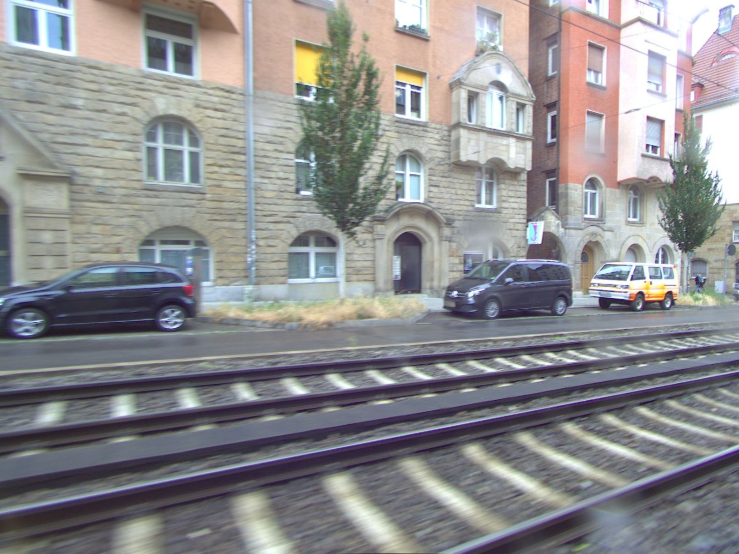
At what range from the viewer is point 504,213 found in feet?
68.2

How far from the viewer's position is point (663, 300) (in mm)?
19330

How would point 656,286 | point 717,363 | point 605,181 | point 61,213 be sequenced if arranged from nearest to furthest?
1. point 717,363
2. point 61,213
3. point 656,286
4. point 605,181

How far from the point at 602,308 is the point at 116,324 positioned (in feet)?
51.8

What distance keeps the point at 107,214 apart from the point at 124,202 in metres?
0.54

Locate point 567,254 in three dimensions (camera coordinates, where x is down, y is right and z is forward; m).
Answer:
(-1.12, 10.28, 23.05)

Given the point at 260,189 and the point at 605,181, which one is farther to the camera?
the point at 605,181

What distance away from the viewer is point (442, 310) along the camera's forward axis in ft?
48.6

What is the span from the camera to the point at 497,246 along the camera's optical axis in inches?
846

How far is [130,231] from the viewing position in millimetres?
13815

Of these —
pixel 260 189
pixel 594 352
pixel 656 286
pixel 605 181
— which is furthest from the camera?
pixel 605 181

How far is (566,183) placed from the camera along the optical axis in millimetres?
22806

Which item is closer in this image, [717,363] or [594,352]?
[717,363]

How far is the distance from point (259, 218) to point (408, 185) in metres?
6.49

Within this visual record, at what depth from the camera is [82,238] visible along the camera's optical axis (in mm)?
13281

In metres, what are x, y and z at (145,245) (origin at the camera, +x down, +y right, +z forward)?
(-0.95, -6.97, 14.60)

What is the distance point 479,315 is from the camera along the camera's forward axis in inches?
552

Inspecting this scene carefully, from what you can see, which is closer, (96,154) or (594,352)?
(594,352)

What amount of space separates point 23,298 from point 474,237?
16309mm

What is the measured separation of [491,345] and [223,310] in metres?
6.90

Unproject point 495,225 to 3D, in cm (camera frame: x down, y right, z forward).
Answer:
(-227, 580, 2062)

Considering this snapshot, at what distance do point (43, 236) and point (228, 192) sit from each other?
5060mm

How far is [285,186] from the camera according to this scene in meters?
15.9
